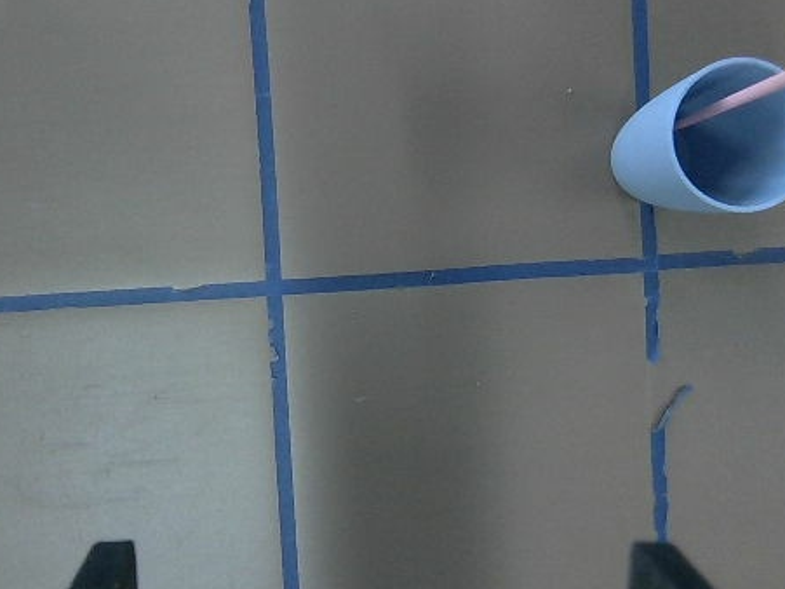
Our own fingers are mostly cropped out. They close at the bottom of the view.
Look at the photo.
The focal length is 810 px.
The approach-axis offset between the TCP and the cup at (745, 159) is 32 cm.
For pointing at the cup at (745, 159), the required shift in the wrist image is up.
